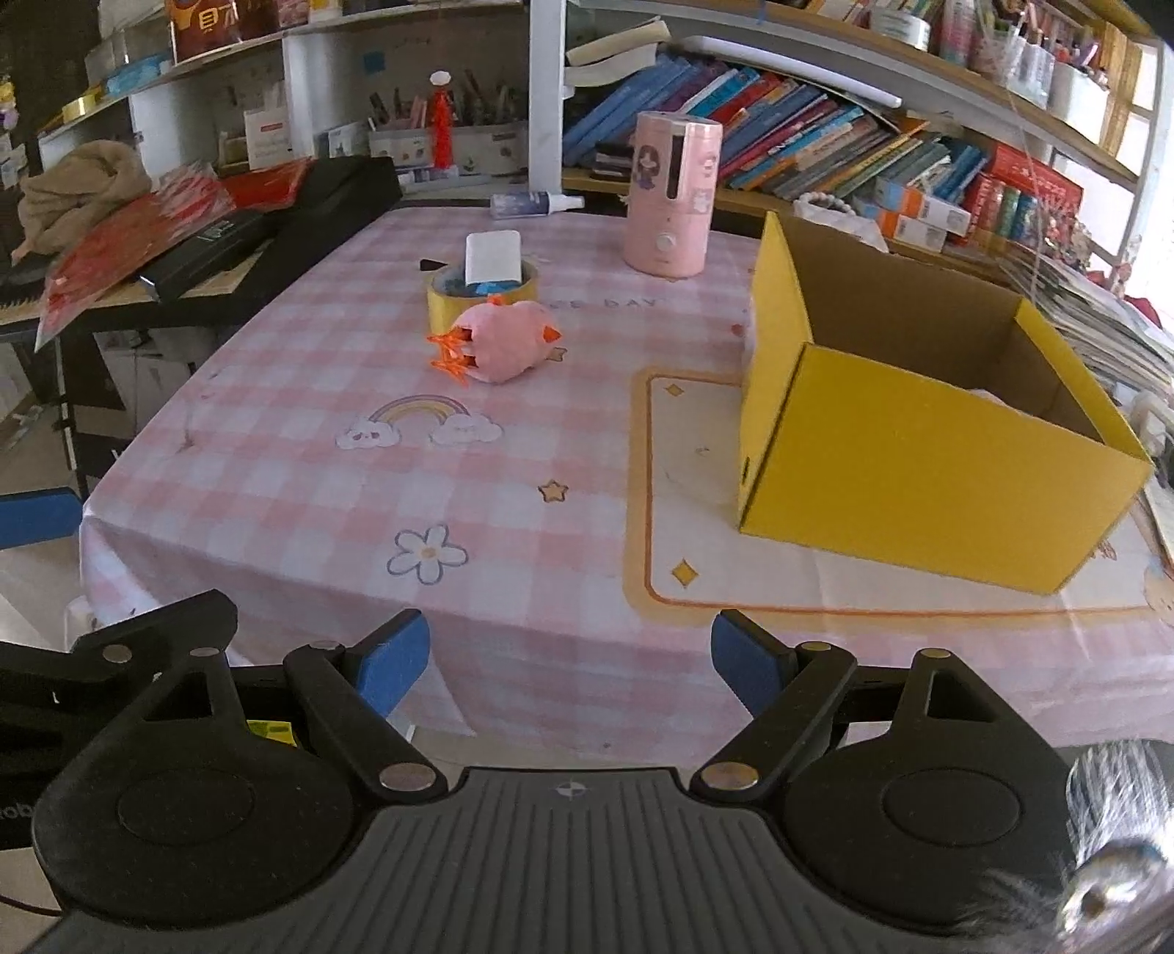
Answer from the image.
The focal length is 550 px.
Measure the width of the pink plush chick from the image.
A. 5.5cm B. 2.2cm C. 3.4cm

A. 5.5cm

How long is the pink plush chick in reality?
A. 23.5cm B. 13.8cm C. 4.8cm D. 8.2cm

D. 8.2cm

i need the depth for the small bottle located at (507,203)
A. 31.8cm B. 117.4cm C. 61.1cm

C. 61.1cm

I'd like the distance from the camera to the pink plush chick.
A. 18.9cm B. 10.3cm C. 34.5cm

C. 34.5cm

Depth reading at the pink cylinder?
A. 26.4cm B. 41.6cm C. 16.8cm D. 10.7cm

B. 41.6cm

